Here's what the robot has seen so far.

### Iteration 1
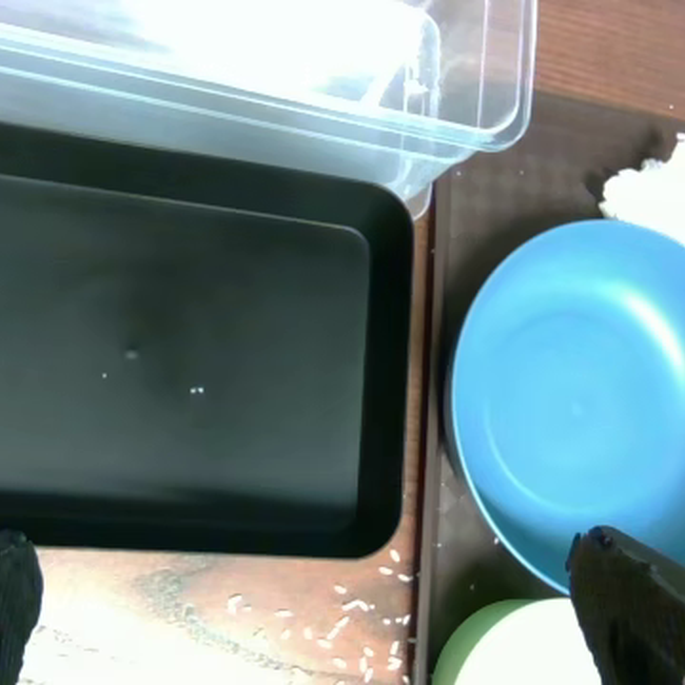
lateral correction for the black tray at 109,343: Left.

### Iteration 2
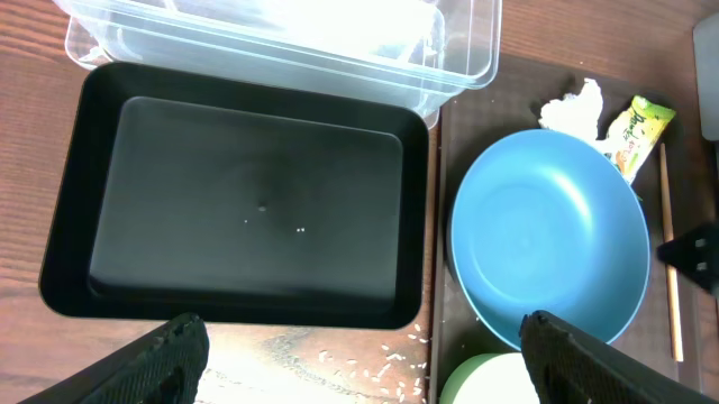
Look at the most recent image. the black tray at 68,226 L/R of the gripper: Left.
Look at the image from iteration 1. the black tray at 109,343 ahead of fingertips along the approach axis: 8 inches.
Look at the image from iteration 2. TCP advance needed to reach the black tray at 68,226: 6 inches.
